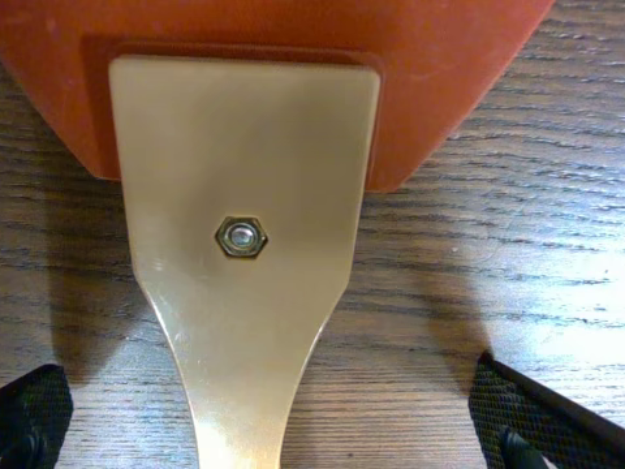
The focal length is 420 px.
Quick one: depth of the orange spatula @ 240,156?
5.6 centimeters

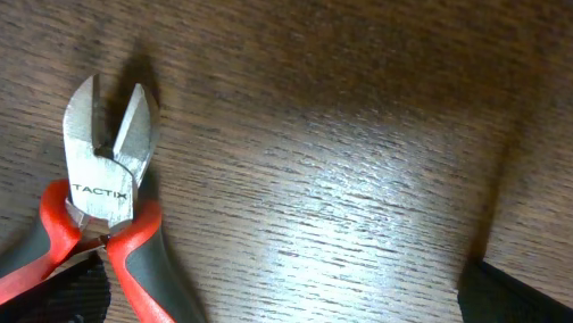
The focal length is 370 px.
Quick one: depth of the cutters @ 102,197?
7.3 centimeters

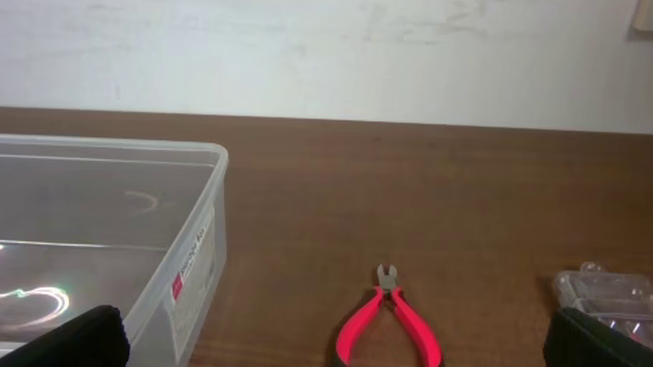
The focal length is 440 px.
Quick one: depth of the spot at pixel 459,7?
55.2 centimeters

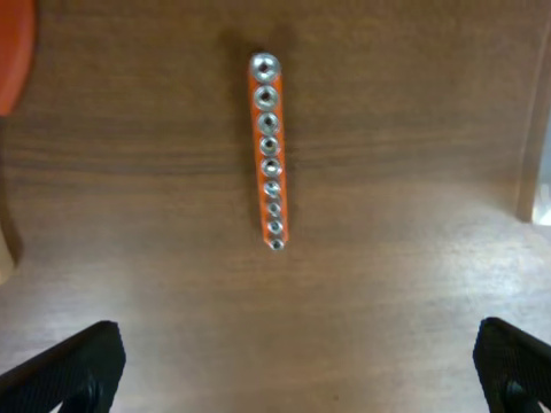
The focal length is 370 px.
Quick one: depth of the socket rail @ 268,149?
22.3 centimeters

